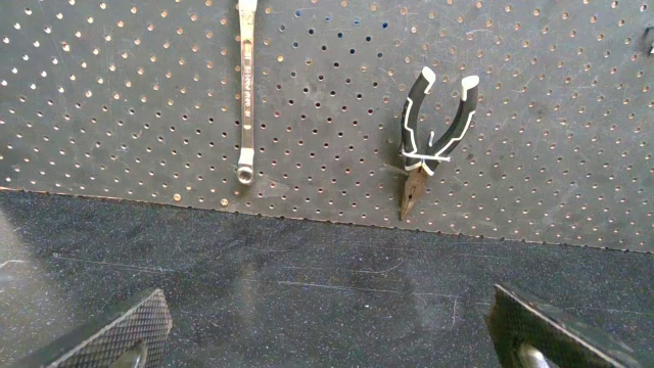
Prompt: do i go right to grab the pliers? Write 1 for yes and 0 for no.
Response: 1

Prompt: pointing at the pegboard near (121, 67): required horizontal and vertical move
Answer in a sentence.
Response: You'd go 0.203 m left and 0.035 m up.

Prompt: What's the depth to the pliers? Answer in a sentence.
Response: The depth is 0.310 m.

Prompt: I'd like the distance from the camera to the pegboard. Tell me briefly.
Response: Roughly 0.308 m.

